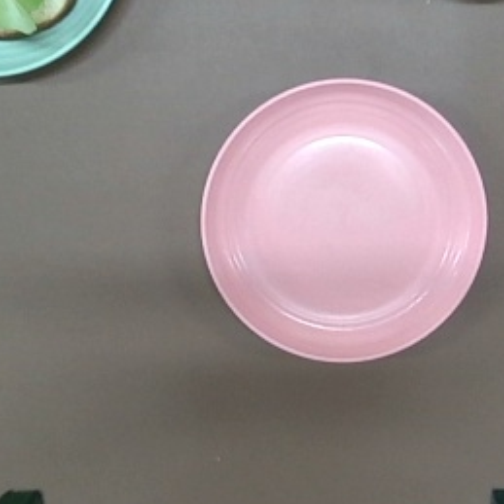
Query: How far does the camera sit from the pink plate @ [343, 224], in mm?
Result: 544 mm
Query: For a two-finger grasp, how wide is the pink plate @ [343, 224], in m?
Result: 0.198 m
